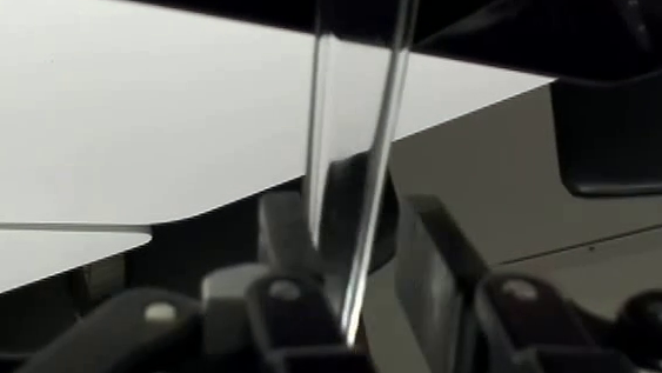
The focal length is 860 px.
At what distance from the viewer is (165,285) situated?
48.13 inches

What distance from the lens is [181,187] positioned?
0.74 m

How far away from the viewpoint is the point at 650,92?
0.82 meters

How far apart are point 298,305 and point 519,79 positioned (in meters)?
0.52

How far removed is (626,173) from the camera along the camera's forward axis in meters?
0.84

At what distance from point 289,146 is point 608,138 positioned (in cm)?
33.2

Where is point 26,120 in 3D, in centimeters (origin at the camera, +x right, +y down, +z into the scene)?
(-17.9, -3.9, 48.6)

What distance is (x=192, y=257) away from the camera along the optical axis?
119.6cm

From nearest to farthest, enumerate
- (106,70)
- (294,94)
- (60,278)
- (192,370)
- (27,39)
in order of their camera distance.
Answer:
(192,370)
(27,39)
(106,70)
(294,94)
(60,278)

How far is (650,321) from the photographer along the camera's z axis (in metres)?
0.13

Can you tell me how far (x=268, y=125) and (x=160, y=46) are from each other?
0.604 ft

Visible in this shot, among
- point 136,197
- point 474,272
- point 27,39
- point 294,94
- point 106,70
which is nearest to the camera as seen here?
point 474,272

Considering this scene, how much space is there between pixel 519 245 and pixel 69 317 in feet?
3.77

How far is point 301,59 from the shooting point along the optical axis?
48.0cm

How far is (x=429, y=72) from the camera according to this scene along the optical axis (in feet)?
1.85

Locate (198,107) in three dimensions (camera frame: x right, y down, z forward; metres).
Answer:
(-0.082, -0.049, 0.527)

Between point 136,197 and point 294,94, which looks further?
point 136,197

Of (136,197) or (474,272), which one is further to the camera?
(136,197)

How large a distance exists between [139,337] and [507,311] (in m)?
0.05

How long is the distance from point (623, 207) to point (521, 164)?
248 millimetres

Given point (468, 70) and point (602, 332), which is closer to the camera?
point (602, 332)

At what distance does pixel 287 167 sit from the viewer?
0.74 metres

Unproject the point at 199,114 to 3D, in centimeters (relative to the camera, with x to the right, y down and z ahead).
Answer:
(-8.4, -4.6, 54.5)
